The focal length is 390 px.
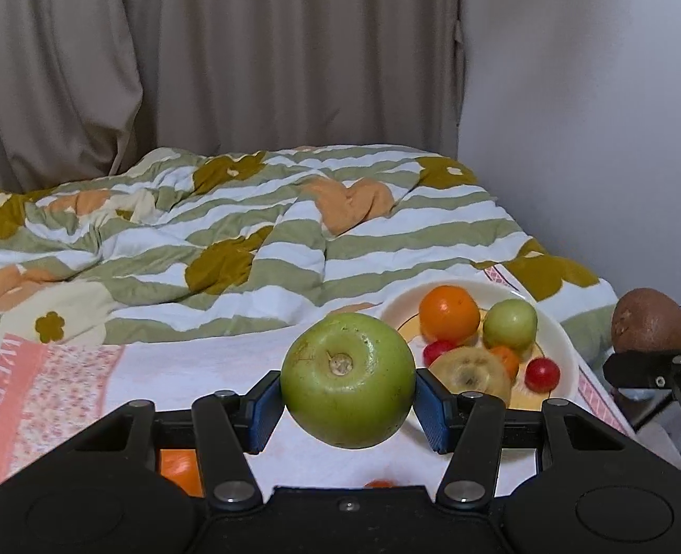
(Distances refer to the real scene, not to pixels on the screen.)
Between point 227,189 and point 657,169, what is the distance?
1048 millimetres

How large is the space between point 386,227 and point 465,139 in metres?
0.660

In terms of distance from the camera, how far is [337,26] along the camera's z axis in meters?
1.124

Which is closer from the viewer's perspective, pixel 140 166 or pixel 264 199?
pixel 264 199

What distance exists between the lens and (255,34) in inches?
43.07

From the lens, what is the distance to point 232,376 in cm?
34.4

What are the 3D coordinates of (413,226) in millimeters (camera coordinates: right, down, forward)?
(167, -117, 882)

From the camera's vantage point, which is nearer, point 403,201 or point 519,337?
point 519,337

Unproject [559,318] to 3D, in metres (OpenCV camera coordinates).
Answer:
(0.344, 0.063, 0.544)

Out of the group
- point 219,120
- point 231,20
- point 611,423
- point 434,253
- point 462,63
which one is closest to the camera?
point 611,423

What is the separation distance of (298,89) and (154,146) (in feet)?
1.790

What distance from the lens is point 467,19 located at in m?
1.067

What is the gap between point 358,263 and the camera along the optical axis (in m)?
0.799

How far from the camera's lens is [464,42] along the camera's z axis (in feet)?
3.697

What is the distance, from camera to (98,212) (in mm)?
872

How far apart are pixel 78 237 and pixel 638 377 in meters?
1.035

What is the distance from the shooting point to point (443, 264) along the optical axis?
2.438ft

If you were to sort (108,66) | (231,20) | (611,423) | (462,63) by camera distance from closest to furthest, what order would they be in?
(611,423) → (108,66) → (231,20) → (462,63)

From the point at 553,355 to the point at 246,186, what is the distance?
90.2 cm

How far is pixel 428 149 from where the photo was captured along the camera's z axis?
1.474m

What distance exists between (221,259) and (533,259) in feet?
1.933

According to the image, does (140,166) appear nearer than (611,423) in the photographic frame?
No

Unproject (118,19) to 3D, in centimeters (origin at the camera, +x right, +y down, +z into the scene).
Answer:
(-66.3, -77.1, 83.1)
